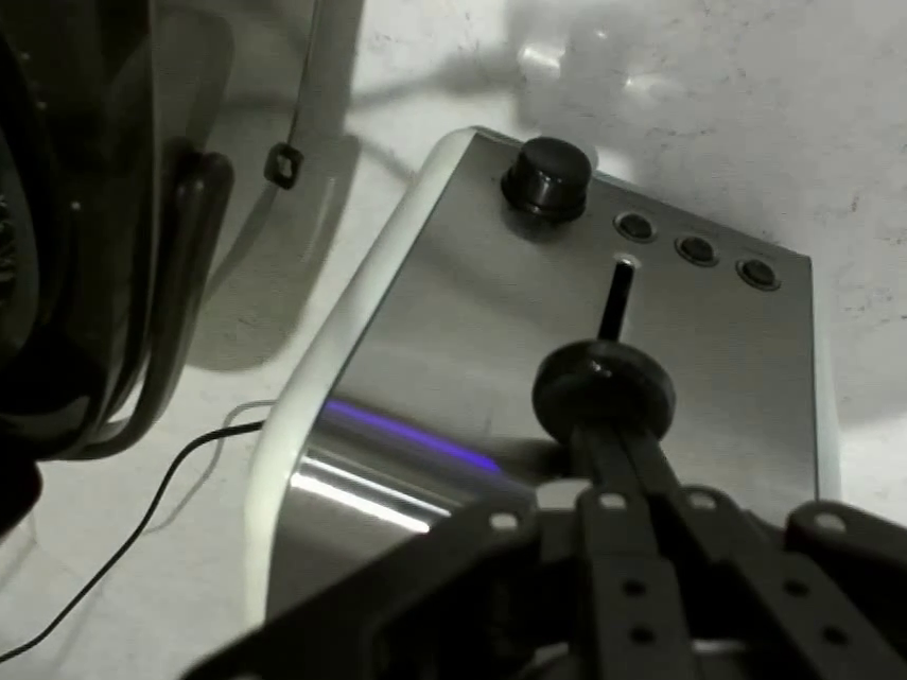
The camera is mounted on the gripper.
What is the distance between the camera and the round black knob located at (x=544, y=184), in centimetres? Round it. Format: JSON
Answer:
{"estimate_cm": 25}
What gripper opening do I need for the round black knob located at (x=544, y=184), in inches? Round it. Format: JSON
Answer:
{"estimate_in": 1}
